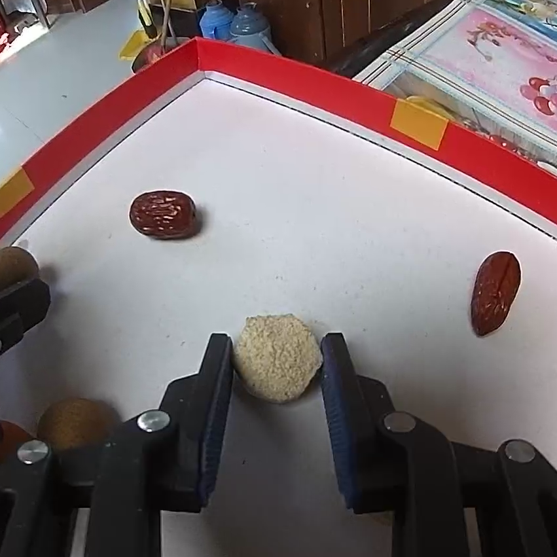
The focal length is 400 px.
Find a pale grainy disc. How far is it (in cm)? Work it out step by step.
Pixel: (277, 366)
Opposite edges: (275, 314), (280, 403)
Size in pixels = sqrt((280 - 275)^2 + (403 - 314)^2) = 89 px
Physical size: about 2.7 cm
Depth = focal length * physical size / size in pixels = 400 * 2.7 / 89 = 12.1 cm
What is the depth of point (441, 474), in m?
0.061
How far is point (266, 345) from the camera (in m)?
0.117
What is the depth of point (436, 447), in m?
0.068
